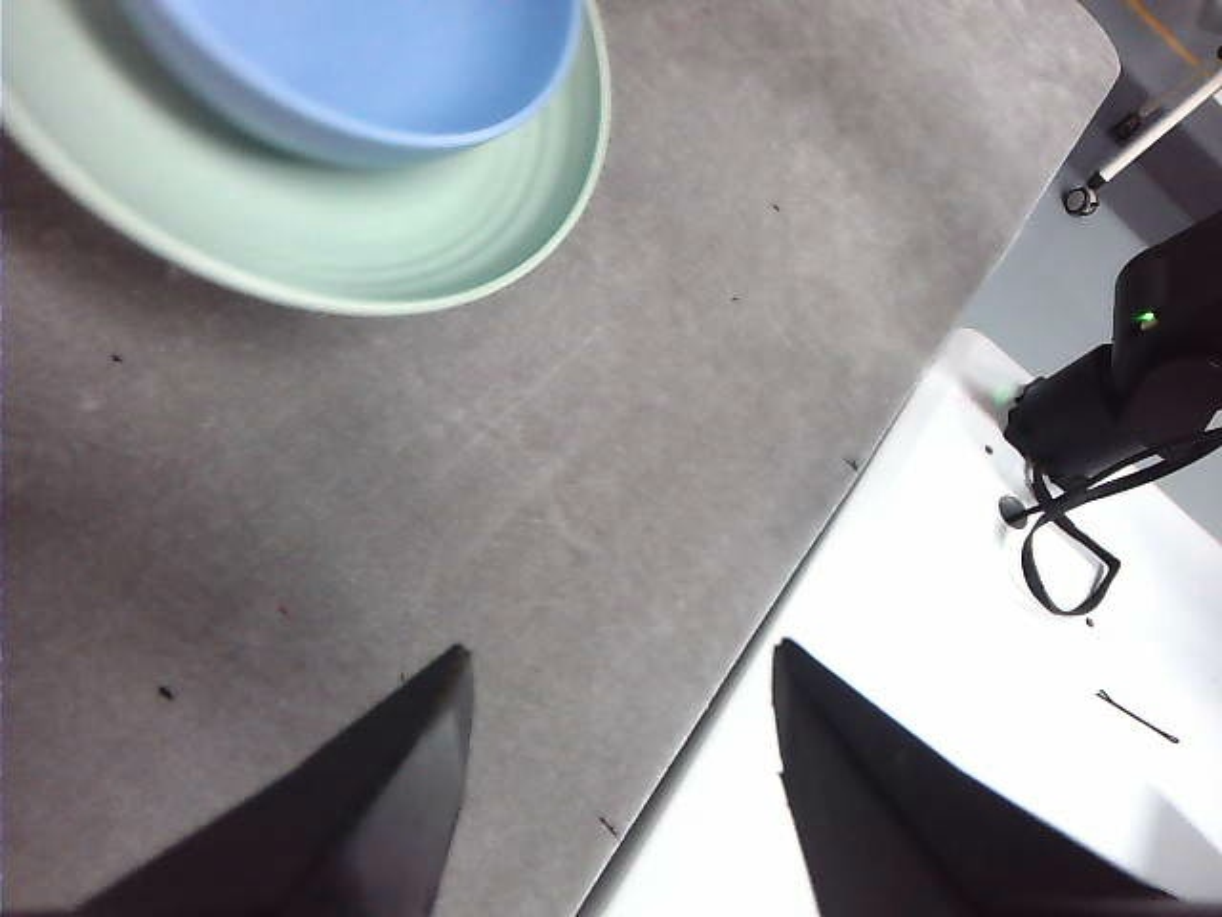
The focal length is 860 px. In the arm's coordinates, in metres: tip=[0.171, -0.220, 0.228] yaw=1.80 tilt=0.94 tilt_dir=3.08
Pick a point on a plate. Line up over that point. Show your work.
Plate: pixel (308, 230)
Going straight down, the gripper lands at: (407, 840)
Offset right in the picture ~ -0.068 m
Offset up in the picture ~ 0.190 m
Picture right, in the arm's axes = (cos(yaw), sin(yaw)) = (cos(1.80), sin(1.80)) = (-0.227, 0.974)
Picture up, in the arm's axes = (-sin(yaw), cos(yaw)) = (-0.974, -0.227)
Move = offset right * picture right + offset up * picture up = -0.068 * (-0.227, 0.974) + 0.190 * (-0.974, -0.227) = (-0.170, -0.109) m
Target = tip + move = (0.171, -0.220) + (-0.170, -0.109) = (0.001, -0.329) m
Distance to move = sqrt((-0.170)**2 + (-0.109)**2) = 0.202 m
Lined up already (within 0.02 m)? 0.202 >= 0.02, so no
